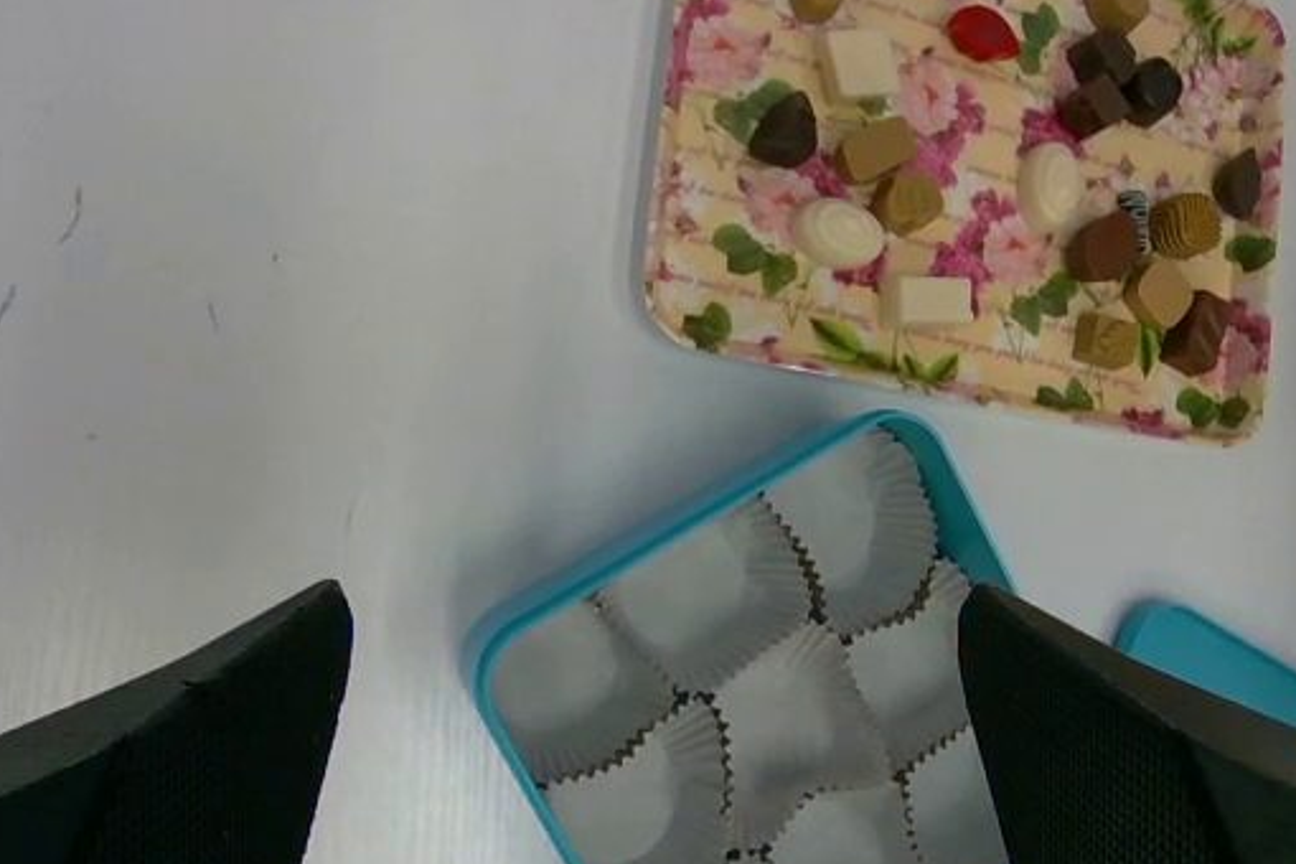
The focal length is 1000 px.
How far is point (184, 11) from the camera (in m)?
0.338
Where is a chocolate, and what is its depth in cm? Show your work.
Pixel: (1195, 339)
Opposite edges: (1181, 370), (1219, 295)
Size in the image = √((1219 − 1181)² + (370 − 295)²) = 84 px
True size ≈ 3.7 cm
Depth = focal length × true size ÷ size in the image = 1000 × 3.7 ÷ 84 = 44.0 cm
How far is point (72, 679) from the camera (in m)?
0.319
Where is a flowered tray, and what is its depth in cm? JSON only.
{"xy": [750, 301], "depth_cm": 39.1}
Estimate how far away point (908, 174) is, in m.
0.396
